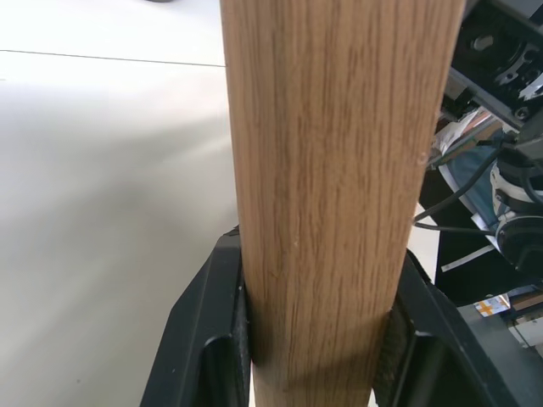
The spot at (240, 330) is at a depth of 6.1 cm.
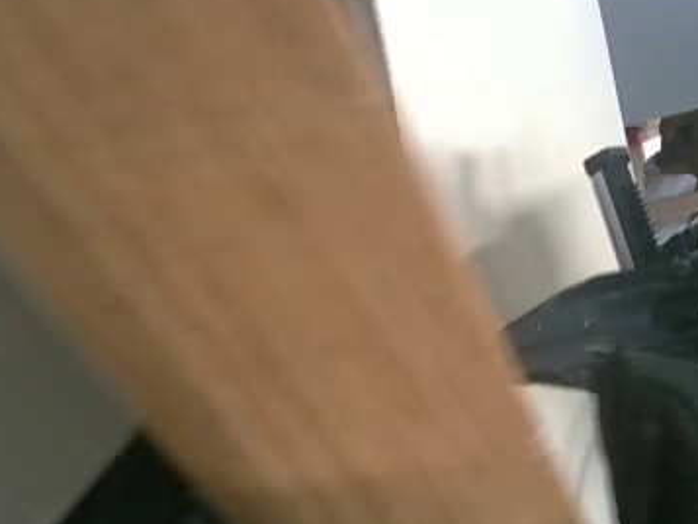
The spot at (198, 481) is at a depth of 6.5 cm.
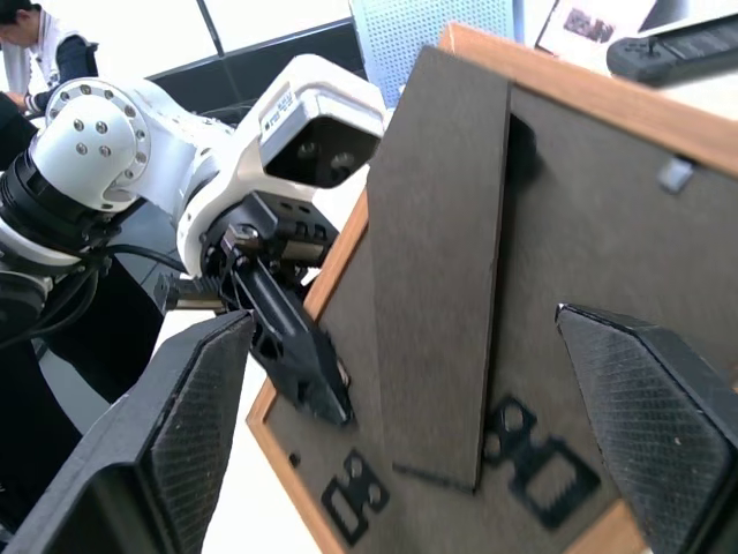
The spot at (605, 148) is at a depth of 11.1 cm.
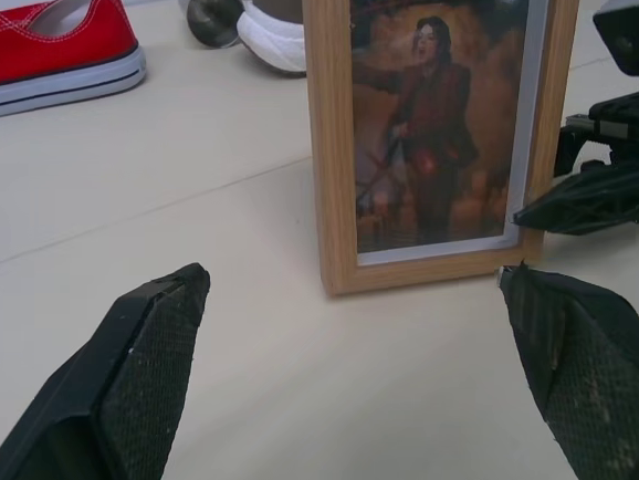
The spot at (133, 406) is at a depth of 6.5 cm.
